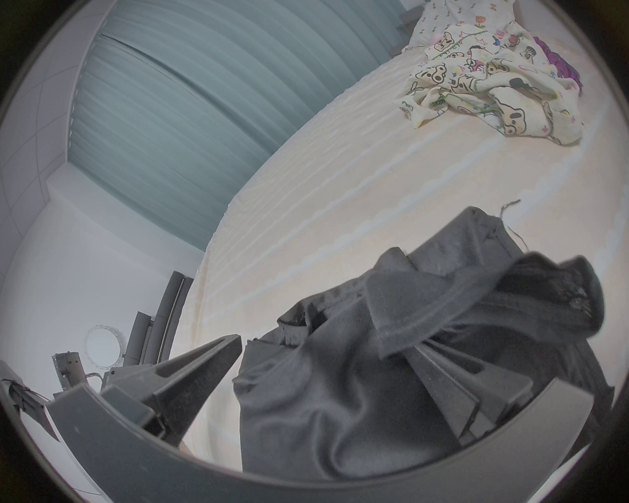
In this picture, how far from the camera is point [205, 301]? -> Its depth is about 48.7 cm.
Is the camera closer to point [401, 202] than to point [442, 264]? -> No.
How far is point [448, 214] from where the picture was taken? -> About 12.5 cm.
